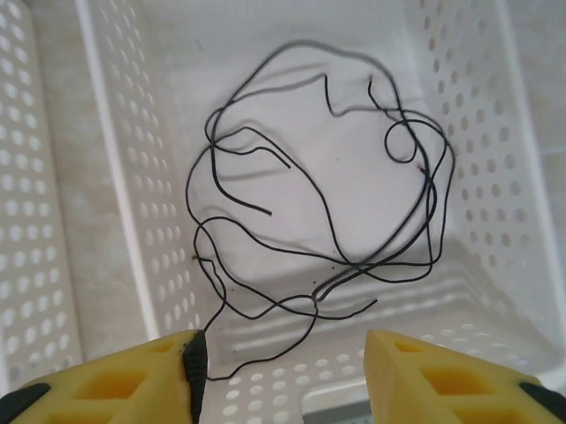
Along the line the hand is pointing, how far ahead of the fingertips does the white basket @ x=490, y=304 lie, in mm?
Approximately 113mm.

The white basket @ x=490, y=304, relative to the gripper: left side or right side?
Right for the white basket @ x=490, y=304.

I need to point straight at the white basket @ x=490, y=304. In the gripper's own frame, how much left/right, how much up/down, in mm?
It's 139mm right and 82mm down in the gripper's frame.

